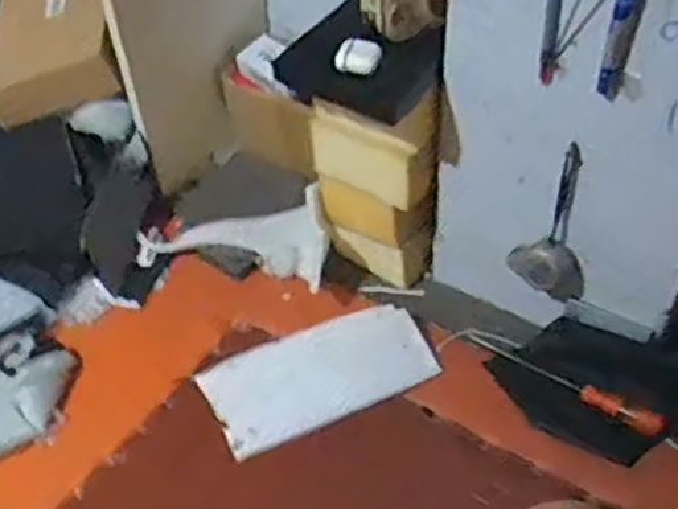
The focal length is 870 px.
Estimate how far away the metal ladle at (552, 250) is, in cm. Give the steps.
Endpoints: (572, 142), (575, 300)
True size ≈ 18.7 cm
Apparent size = √((575 - 572)² + (300 - 142)²) = 158 px
Distance from the camera = focal length · true size / apparent size = 870 · 18.7 / 158 = 103.0 cm
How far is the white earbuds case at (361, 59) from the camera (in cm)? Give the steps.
Endpoints: (333, 57), (381, 57)
True size ≈ 5.3 cm
Apparent size = 381 - 333 = 48 px
Distance from the camera = focal length · true size / apparent size = 870 · 5.3 / 48 = 96.1 cm
